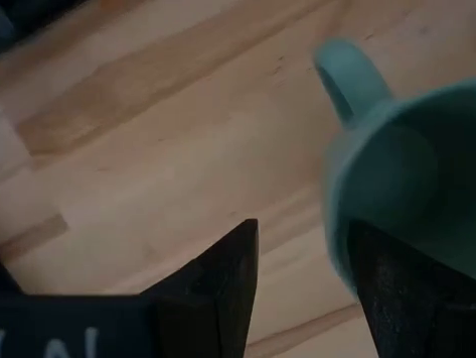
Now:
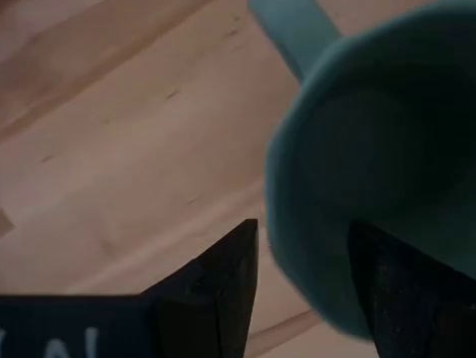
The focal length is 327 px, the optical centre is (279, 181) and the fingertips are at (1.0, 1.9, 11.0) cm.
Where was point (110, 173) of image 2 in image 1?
[160, 186]
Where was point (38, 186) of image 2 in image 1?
[94, 193]
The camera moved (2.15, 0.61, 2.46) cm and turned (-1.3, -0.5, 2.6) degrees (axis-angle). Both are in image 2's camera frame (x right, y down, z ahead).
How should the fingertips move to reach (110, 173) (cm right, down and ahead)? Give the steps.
Same point in image 1: (160, 186)
Lens distortion: small
Without the rotation = (160, 186) rotated by (1.3, 0.5, -2.6) degrees = (163, 184)
Shift in x = 163 - 110 = 53 px
Pixels from centre = 163 - 279 = -116 px
Depth = (focal length * move right - pixels from centre * move ahead) / shift = (327 * 2.15 - (-116) * 2.46) / 53 = (703.05 - (-285.36)) / 53 = 988.41 / 53 = 18.6 cm
Right of the camera = (x - centre x) * depth / focal length = (110 - 279) * 18.6 / 327 = -9.6 cm
Down from the camera = (y - centre y) * depth / focal length = (173 - 181) * 18.6 / 327 = -0.5 cm
Offset = (right, down, depth) - fingertips = (-9.6, -0.5, 18.6) - (1.0, 1.9, 11.0) = (-10.6, -2.4, 7.6) cm
Would closing now pinch that exact spot? no
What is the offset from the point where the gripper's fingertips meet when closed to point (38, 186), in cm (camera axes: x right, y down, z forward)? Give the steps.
Same point in image 1: (94, 193)
Lens distortion: small
Without the rotation = (94, 193) rotated by (1.3, 0.5, -2.6) degrees = (98, 194)
Shift in x = 98 - 38 = 60 px
Pixels from centre = 98 - 279 = -181 px
Depth = (focal length * move right - pixels from centre * move ahead) / shift = (327 * 2.15 - (-181) * 2.46) / 60 = (703.05 - (-445.26)) / 60 = 1148.31 / 60 = 19.1 cm
Right of the camera = (x - centre x) * depth / focal length = (38 - 279) * 19.1 / 327 = -14.1 cm
Down from the camera = (y - centre y) * depth / focal length = (186 - 181) * 19.1 / 327 = 0.3 cm
Offset = (right, down, depth) - fingertips = (-14.1, 0.3, 19.1) - (1.0, 1.9, 11.0) = (-15.1, -1.6, 8.1) cm
Would closing now pinch that exact spot? no
